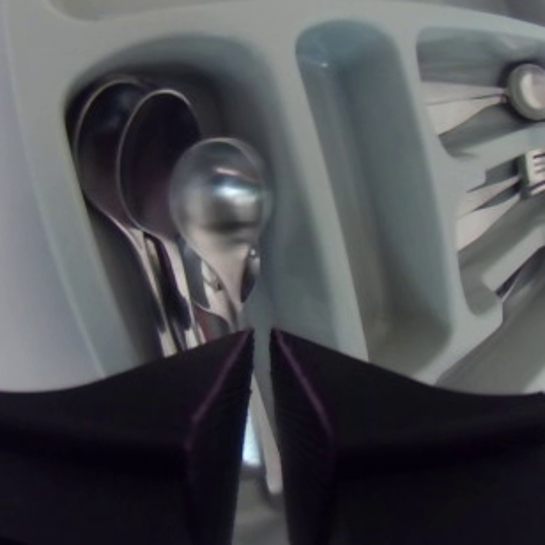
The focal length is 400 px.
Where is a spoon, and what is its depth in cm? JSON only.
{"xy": [218, 184], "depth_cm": 9.9}
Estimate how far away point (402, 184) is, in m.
0.137
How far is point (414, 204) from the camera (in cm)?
13.6
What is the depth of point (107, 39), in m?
0.087
